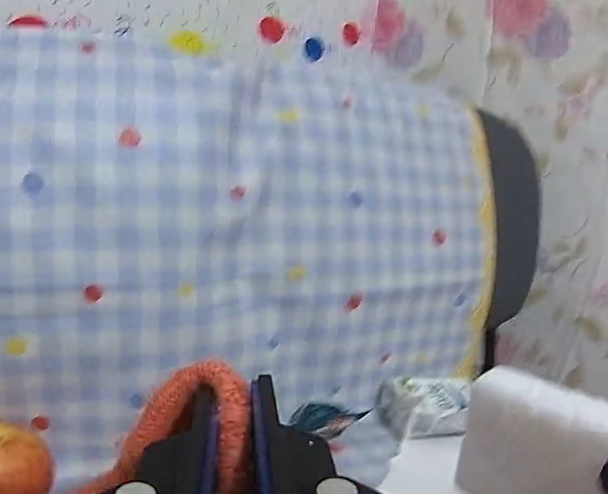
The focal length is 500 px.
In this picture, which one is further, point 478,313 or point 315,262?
point 478,313

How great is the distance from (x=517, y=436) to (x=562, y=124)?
596mm

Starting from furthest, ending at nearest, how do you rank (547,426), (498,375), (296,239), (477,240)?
1. (477,240)
2. (296,239)
3. (498,375)
4. (547,426)

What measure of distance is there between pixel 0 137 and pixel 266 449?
0.311 m

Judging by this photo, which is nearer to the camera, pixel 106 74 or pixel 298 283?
pixel 106 74

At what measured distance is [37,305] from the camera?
1.023ft

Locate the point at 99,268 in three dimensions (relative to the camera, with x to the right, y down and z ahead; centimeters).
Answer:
(-14.4, 1.5, 33.3)

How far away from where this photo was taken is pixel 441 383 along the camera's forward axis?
0.541 meters

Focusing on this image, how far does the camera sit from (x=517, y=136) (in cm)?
61.9

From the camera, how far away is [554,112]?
665 millimetres

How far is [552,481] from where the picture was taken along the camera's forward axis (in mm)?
196

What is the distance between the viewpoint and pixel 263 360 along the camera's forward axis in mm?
440

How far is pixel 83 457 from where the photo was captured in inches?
14.22

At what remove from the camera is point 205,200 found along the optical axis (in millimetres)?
374

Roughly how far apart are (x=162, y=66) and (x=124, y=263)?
15.6cm

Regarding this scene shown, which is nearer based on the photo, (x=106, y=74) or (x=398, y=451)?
(x=106, y=74)

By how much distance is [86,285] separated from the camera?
1.077 ft

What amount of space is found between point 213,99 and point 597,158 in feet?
1.847

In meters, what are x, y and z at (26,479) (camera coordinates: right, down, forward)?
(-0.191, 0.164, 0.282)

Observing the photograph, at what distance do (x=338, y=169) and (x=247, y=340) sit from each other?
0.176 metres

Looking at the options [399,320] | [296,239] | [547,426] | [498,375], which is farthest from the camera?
[399,320]

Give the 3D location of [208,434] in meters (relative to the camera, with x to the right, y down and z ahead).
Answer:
(-0.018, 0.037, 0.093)

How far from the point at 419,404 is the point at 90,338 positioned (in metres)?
0.334
